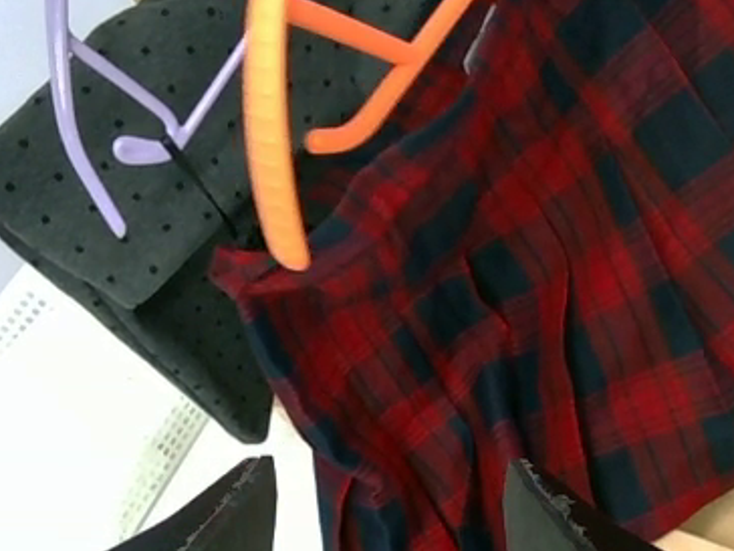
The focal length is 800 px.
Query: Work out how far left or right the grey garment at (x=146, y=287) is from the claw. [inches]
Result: Left 3.9 inches
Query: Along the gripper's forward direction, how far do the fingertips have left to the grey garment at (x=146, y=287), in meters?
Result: Around 0.200 meters
